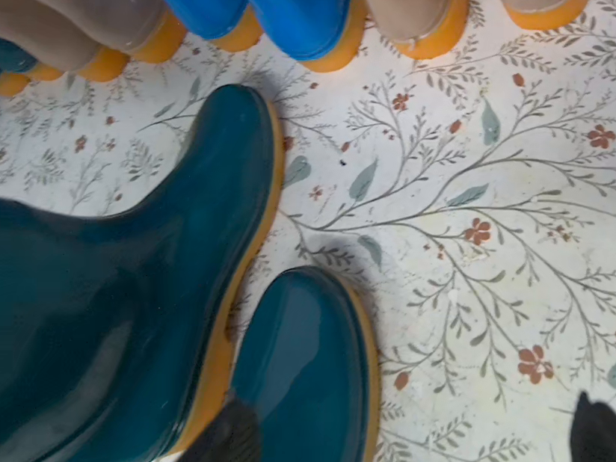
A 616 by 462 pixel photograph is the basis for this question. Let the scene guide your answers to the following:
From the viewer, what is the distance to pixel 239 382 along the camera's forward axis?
319 mm

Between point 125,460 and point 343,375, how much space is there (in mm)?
138

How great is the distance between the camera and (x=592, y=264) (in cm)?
25.7

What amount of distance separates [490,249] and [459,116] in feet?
0.281

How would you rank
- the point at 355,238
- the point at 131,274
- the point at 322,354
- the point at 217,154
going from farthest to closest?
1. the point at 217,154
2. the point at 355,238
3. the point at 131,274
4. the point at 322,354

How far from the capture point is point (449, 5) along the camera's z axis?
302mm

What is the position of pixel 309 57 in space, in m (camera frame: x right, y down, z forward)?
(0.003, -0.118, 0.362)

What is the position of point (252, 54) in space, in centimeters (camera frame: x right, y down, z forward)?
(-4.6, -14.5, 44.2)

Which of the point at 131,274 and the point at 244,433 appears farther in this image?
the point at 131,274

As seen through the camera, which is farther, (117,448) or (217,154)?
(217,154)

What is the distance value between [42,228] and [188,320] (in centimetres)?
10.1

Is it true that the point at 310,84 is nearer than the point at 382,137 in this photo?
No

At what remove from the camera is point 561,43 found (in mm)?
284

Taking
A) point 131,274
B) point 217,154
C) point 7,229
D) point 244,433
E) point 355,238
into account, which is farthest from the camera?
point 217,154

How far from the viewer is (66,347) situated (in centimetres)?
29.5

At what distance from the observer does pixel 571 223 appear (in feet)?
0.873

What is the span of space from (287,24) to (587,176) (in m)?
0.212

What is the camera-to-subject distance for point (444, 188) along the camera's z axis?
1.038ft

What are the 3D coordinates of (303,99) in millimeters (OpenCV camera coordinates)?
(-2, -98, 399)

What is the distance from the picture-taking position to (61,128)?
1.874ft

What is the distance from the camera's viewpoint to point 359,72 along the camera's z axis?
1.224 ft

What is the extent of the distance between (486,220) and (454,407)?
0.330 ft

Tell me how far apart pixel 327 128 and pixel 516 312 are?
186mm
